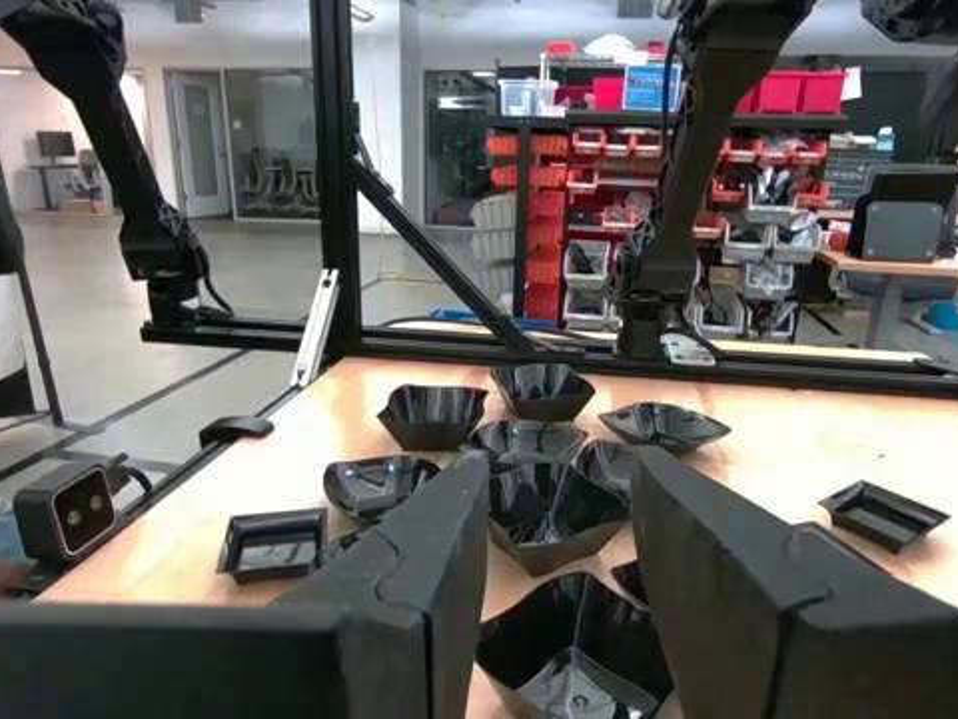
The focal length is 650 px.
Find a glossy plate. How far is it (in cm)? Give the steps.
Location: (651, 422)
Edge pixels: (606, 413), (713, 439)
Span in pixels = √((713 - 606)² + (439 - 413)²) = 110 px
Physical span ≈ 10.0 cm
Distance from the camera = focal length · physical span / span in pixels = 650 · 10.0 / 110 = 59.1 cm
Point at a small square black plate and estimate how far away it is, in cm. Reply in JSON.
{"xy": [885, 518], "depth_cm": 45.0}
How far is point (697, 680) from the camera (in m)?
0.080
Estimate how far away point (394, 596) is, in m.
0.060
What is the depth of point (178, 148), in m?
5.020
